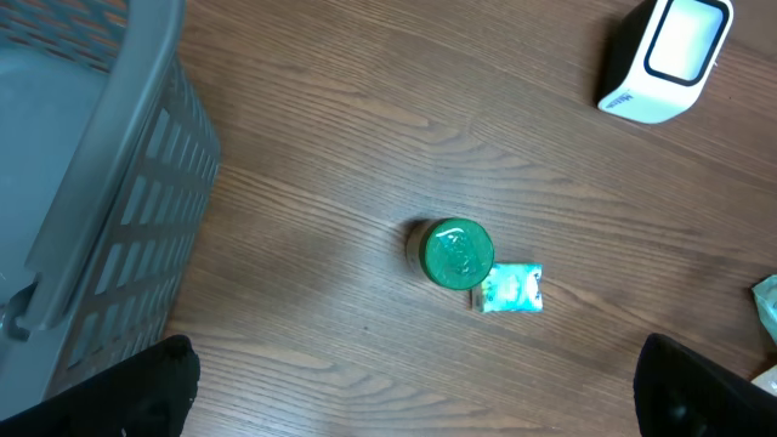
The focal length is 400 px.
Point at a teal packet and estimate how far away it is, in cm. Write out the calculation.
Pixel: (508, 291)
Endpoints: (507, 264), (507, 310)
Span in pixels = 310 − 264 = 46 px
Real span ≈ 4.8 cm
Distance = focal length × real span / span in pixels = 400 × 4.8 / 46 = 41.7 cm
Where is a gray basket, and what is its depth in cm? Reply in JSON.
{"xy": [109, 146], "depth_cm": 13.3}
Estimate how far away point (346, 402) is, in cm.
41.7
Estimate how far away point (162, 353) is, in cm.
8.2
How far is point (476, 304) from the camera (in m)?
0.426
